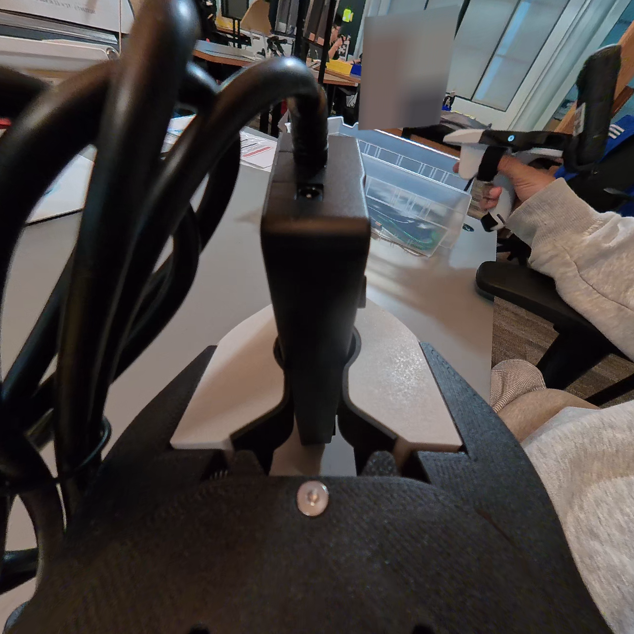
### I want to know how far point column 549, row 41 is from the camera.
444.8cm.

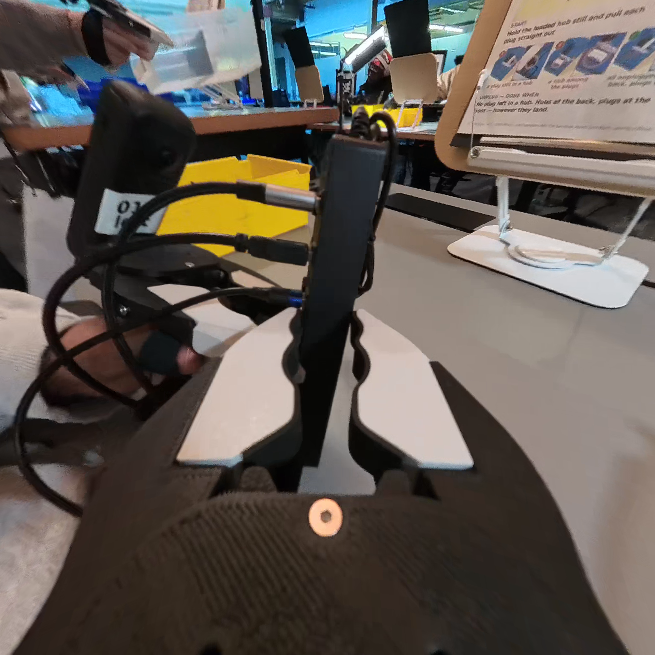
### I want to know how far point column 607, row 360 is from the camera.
26.2cm.

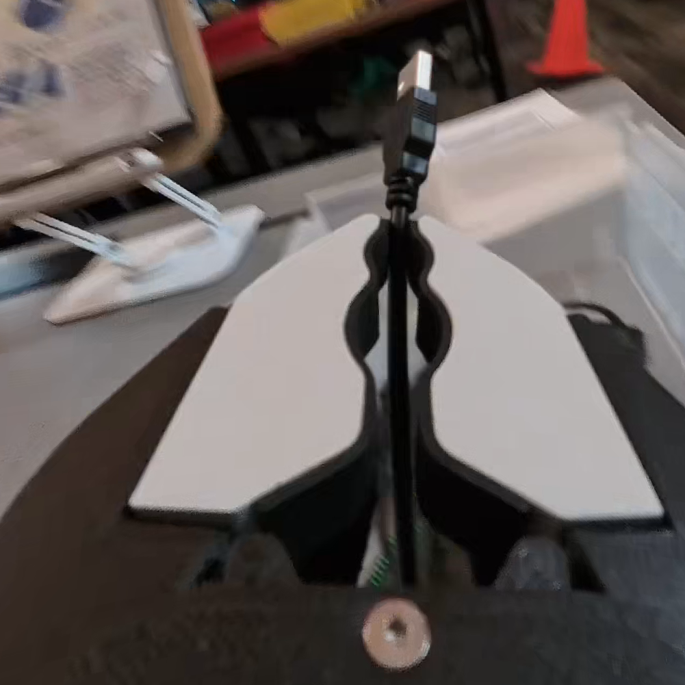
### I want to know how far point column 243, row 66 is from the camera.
169.5cm.

